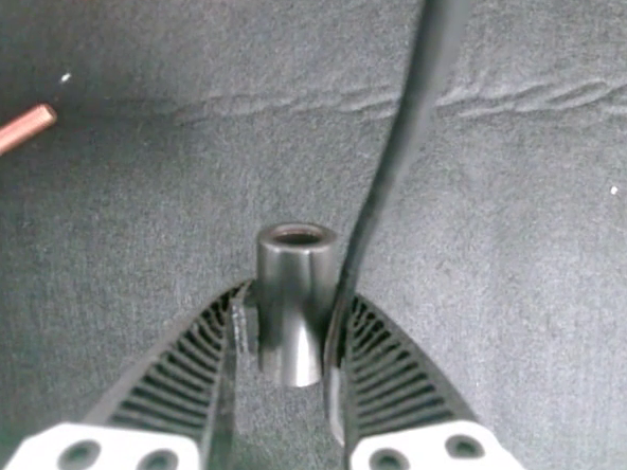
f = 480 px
I want to know how far the spot at <335, 154> is from the camera. A rough figure will do.
Answer: Approximately 23 centimeters.
I'd like the distance from the camera to the dark sleeve at <291, 275>. A rough figure will do.
Answer: Approximately 11 centimeters.
Give an estimate of the distance between the dark sleeve at <291, 275> and the spot at <539, 426>. A rough figure will do.
Answer: Approximately 20 centimeters.
Tell me the distance from the viewpoint to the spot at <605, 422>. A rough figure will do.
Answer: Approximately 25 centimeters.
